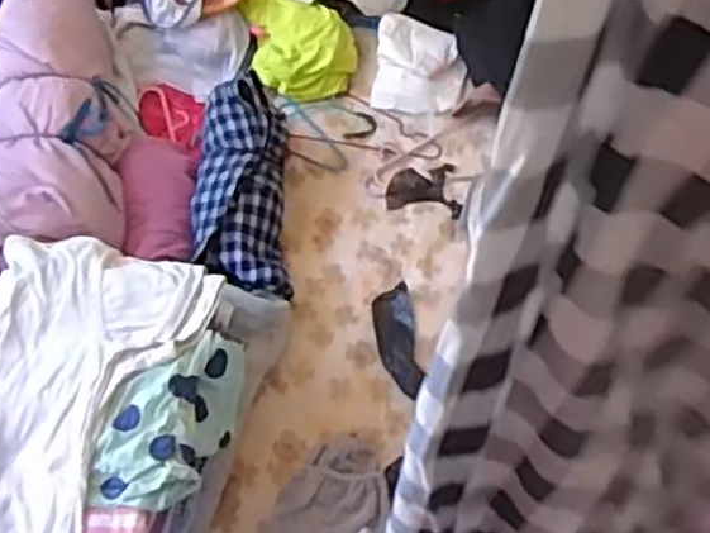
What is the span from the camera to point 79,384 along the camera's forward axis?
0.800 m

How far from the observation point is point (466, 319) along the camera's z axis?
29.5 cm

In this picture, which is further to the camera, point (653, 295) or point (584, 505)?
point (584, 505)

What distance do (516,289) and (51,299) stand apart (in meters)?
0.637

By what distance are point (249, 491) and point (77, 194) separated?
0.381 m

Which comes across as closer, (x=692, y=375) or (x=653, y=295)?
(x=653, y=295)

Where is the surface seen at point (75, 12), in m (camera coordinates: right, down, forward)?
(-0.349, -0.316, 1.100)

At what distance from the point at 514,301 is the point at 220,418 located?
60.2 cm

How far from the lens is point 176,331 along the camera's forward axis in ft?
2.744

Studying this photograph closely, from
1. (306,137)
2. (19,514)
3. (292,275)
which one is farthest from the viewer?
(306,137)

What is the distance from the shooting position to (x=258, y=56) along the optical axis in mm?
1253

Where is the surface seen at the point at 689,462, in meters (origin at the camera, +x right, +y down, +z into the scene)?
(0.152, 0.090, 0.415)

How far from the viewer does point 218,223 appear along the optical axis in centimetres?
103.0

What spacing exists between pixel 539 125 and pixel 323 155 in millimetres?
958

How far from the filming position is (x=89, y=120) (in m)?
1.034

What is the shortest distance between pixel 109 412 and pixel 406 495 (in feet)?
1.570

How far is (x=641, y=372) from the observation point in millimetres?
363

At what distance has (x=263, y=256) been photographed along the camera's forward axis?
103.4 centimetres

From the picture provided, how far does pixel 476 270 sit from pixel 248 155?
81.6 centimetres

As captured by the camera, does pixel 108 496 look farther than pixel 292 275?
No

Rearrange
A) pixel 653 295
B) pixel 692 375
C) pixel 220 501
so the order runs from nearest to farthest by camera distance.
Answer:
1. pixel 653 295
2. pixel 692 375
3. pixel 220 501

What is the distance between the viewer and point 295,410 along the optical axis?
3.284 feet

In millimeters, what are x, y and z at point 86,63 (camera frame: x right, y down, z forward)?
(-333, -250, 1092)
